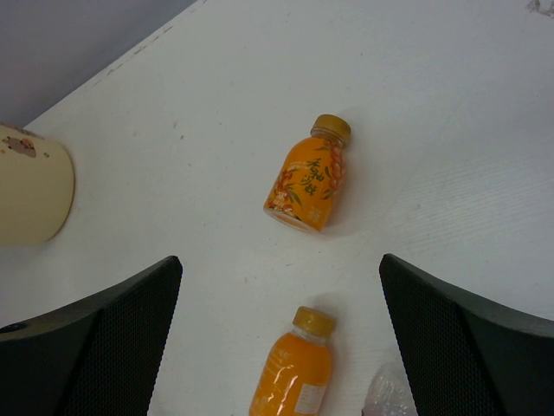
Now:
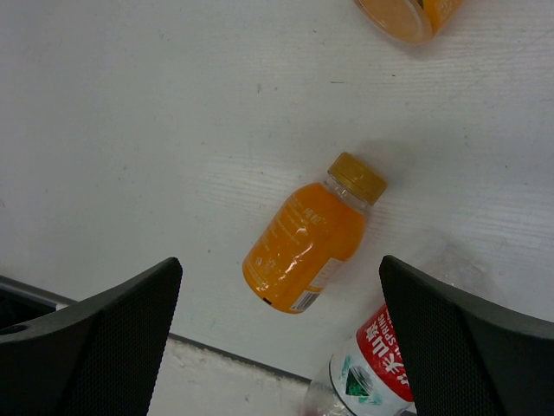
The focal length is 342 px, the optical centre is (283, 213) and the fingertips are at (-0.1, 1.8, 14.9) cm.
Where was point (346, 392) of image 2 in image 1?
out of view
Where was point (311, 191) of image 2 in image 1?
[284, 340]
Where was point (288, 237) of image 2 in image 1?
[274, 376]
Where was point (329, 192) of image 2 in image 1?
[296, 337]
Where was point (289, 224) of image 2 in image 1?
[274, 366]
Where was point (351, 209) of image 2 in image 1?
[315, 345]
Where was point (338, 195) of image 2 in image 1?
[302, 337]
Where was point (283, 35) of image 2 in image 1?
[253, 245]
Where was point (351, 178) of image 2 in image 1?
[307, 323]
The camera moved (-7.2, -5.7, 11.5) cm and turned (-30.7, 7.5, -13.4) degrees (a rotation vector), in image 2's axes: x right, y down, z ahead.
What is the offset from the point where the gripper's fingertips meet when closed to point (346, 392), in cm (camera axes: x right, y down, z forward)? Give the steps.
Same point in image 1: out of view, so can't triangulate
Depth ≈ 24.9 cm
Right of the camera ≈ 4.6 cm
Down from the camera ≈ 13.2 cm
Offset = (right, down, depth) - fingertips = (4.6, 13.2, 24.9) - (-0.1, 1.8, 14.9) = (4.7, 11.4, 10.0) cm
Between the fingers? no
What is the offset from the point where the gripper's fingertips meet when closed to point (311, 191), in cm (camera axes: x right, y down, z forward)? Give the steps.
Same point in image 1: (284, 340)
Lens distortion: small
Corrected for the turn = (284, 340) rotated by (30.7, -7.5, 13.4) degrees = (232, 144)
Parallax in x = 232 - 311 = -79 px
Pixels from centre = 232 - 283 = -51 px
Depth = (focal length · move right - pixels from centre · move ahead) / parallax = (342 · (-7.2) - (-51) · 11.5) / (-79) = (-2462.4 - (-586.5)) / (-79) = -1875.9 / (-79) = 23.7 cm
Right of the camera = (x - centre x) · depth / focal length = (311 - 283) · 23.7 / 342 = 1.9 cm
Down from the camera = (y - centre y) · depth / focal length = (191 - 213) · 23.7 / 342 = -1.5 cm
Offset = (right, down, depth) - fingertips = (1.9, -1.5, 23.7) - (-0.1, 1.8, 14.9) = (2.0, -3.3, 8.8) cm
Between the fingers? no
